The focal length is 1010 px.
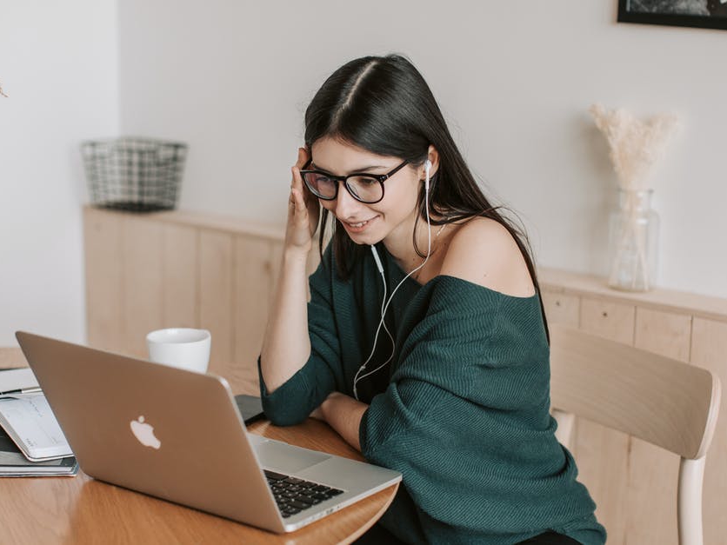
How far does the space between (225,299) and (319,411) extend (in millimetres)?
1212

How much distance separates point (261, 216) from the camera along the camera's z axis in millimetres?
2807

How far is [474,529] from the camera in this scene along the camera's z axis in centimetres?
141

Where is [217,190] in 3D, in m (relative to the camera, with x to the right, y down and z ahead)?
(-0.42, -0.23, 2.90)

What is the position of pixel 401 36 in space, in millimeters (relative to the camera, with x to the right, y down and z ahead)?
(90, -561, 2404)

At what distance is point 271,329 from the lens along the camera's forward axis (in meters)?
1.59

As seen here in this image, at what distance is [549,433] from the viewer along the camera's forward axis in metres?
1.56

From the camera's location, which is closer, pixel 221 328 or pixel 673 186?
pixel 673 186

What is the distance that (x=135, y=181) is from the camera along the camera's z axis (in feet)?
9.79

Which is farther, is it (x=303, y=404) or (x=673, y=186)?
(x=673, y=186)

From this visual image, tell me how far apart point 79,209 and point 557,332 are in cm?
175

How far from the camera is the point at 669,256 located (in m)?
2.10

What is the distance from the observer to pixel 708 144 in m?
2.00

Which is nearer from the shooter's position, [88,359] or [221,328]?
[88,359]

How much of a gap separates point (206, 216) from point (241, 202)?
0.12 meters

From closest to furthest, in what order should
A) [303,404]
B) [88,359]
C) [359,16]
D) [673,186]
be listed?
[88,359] → [303,404] → [673,186] → [359,16]

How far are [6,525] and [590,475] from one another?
1.34 meters

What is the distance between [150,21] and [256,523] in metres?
2.15

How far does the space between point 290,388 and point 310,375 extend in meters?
0.06

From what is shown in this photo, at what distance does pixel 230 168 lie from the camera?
2852 millimetres

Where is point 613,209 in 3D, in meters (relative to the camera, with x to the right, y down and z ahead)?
(0.52, -0.13, 2.13)

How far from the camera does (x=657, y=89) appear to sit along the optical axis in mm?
2039

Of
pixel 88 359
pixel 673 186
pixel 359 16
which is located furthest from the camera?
pixel 359 16
